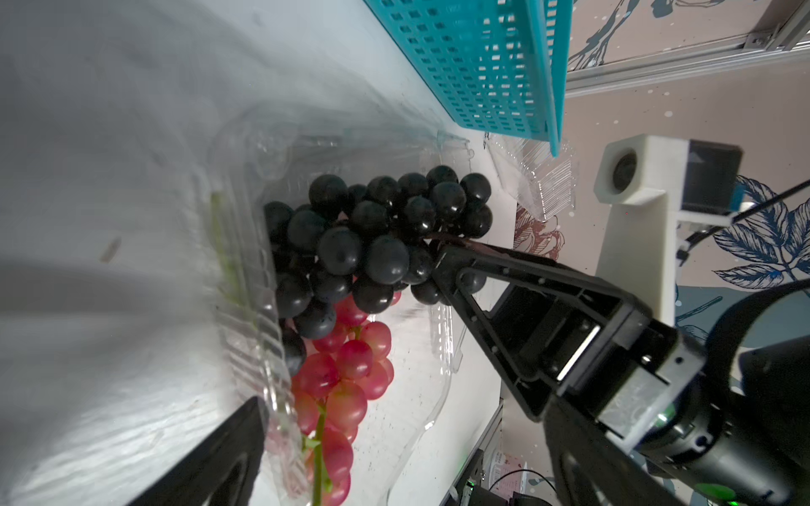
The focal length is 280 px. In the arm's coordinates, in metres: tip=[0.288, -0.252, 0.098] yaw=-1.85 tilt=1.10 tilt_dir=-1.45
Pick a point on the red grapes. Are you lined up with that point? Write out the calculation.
Red grapes: at (346, 377)
Spot straight below the gripper: (289, 364)
Error right in the picture: about 0.028 m
Error up in the picture: about -0.018 m
Picture right, in the arm's axes = (cos(yaw), sin(yaw)) = (cos(-1.85), sin(-1.85)) = (-0.276, -0.961)
Picture up, in the arm's axes = (-sin(yaw), cos(yaw)) = (0.961, -0.276)
Move = error right * picture right + error up * picture up = 0.028 * (-0.276, -0.961) + (-0.018) * (0.961, -0.276) = (-0.025, -0.022) m
New position = tip + move = (0.288, -0.252) + (-0.025, -0.022) = (0.263, -0.274) m
Distance to move = sqrt((-0.025)^2 + (-0.022)^2) = 0.033 m
Lined up (within 0.02 m)? 0.033 >= 0.02, so no
